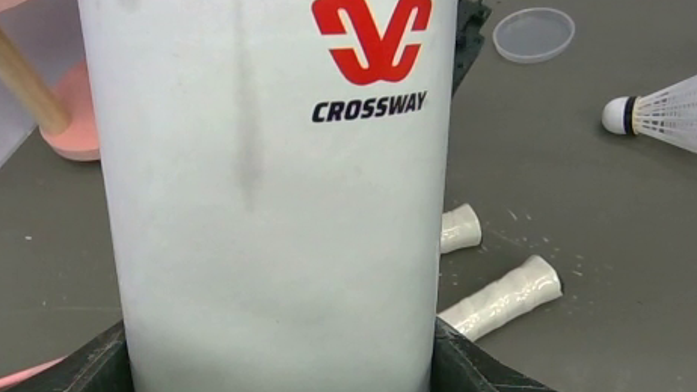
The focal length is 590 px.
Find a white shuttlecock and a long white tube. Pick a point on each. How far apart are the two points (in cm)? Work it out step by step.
White shuttlecock: pixel (687, 115), depth ≈ 39.4 cm
Long white tube: pixel (270, 32), depth ≈ 7.8 cm
Offset across the image ≈ 28.4 cm
Depth offset = 39.4 - 7.8 = 31.6 cm
Straight-line distance = sqrt(offset across the image^2 + depth offset^2) = sqrt(28.4^2 + 31.6^2) = 42.5 cm
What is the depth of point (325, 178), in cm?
8.6
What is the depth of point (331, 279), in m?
0.092
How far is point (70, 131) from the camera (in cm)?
60.6
